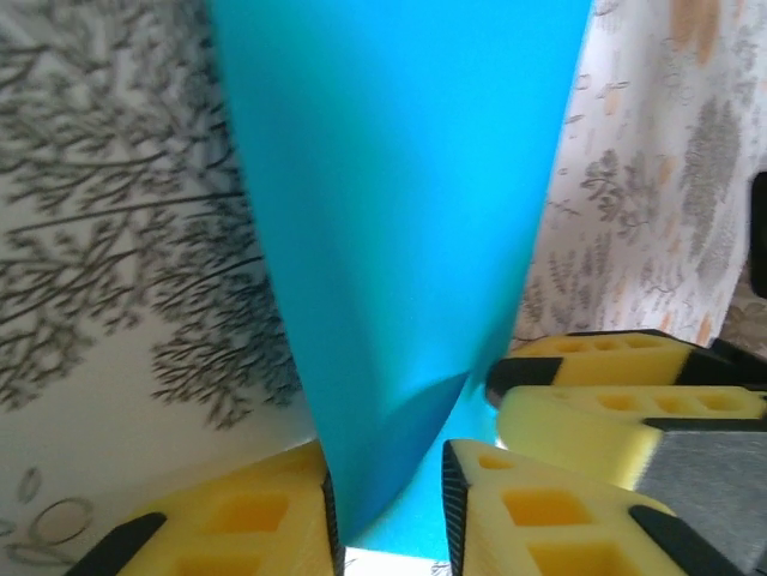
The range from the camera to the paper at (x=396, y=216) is 9.8 centimetres.
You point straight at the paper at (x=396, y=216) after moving 0.0 centimetres to the left and 4.3 centimetres up.
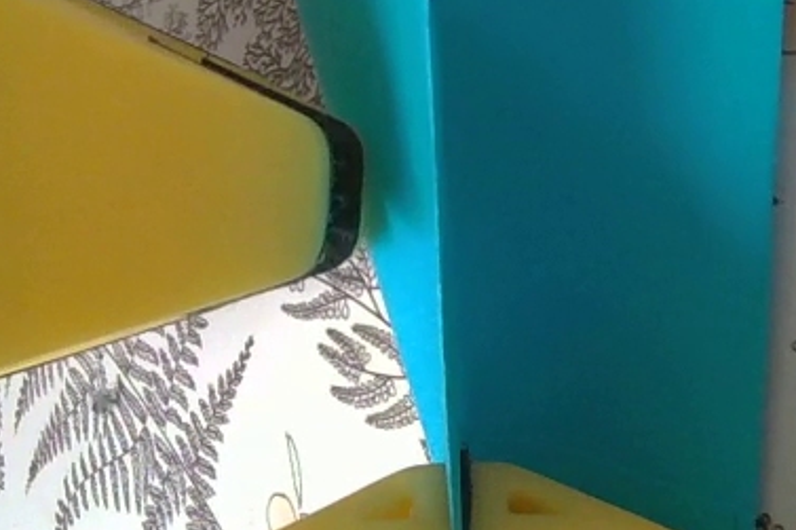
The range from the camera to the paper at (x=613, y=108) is 9.2 centimetres.
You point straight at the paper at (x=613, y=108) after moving 1.7 centimetres to the right and 4.1 centimetres up.
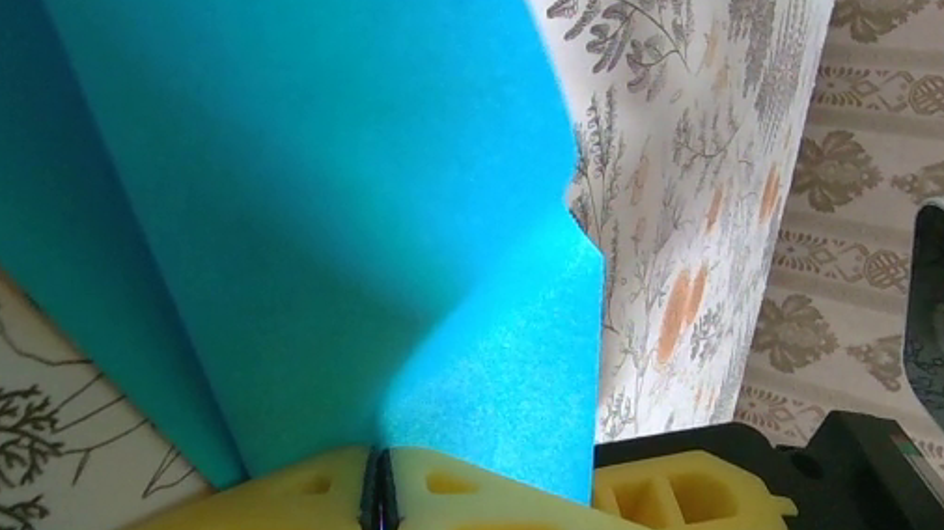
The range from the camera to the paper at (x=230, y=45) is 6.5 centimetres.
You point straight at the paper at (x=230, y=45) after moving 1.4 centimetres to the left and 5.7 centimetres up.
